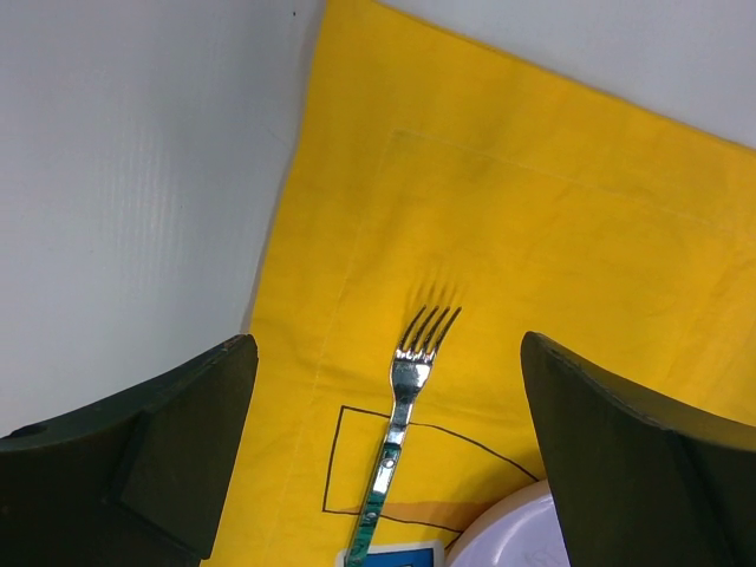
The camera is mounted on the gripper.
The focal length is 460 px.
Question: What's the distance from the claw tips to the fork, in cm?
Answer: 11.9 cm

